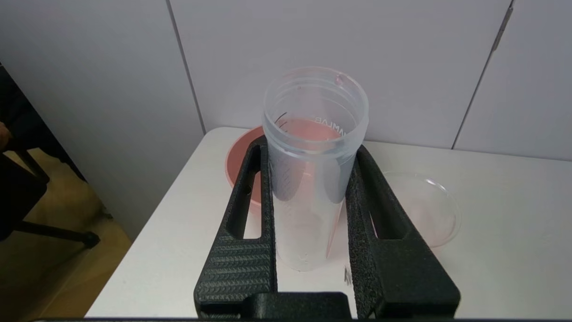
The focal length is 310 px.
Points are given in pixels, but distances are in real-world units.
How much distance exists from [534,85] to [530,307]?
250 mm

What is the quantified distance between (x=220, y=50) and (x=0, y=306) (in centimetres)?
130.5

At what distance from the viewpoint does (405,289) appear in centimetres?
6.5

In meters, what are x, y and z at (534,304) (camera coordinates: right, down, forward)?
(0.238, 0.137, 0.297)

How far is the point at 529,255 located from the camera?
13.04 inches

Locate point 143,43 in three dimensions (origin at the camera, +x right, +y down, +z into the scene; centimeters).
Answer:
(-20.9, -17.1, 43.4)

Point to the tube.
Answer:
[311, 185]

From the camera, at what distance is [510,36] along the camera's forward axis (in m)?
0.337

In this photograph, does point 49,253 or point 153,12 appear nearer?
point 153,12

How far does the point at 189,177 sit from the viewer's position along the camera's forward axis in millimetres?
449

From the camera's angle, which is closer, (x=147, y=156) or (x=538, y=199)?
(x=538, y=199)

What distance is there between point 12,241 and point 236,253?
167.1 cm

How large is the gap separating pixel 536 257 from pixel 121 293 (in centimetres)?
45.0

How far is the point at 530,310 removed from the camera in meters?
0.293

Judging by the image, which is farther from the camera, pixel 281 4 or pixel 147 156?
pixel 147 156

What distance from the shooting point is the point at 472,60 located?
0.362 metres

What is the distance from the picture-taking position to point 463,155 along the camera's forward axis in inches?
17.48

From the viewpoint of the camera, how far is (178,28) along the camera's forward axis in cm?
40.6
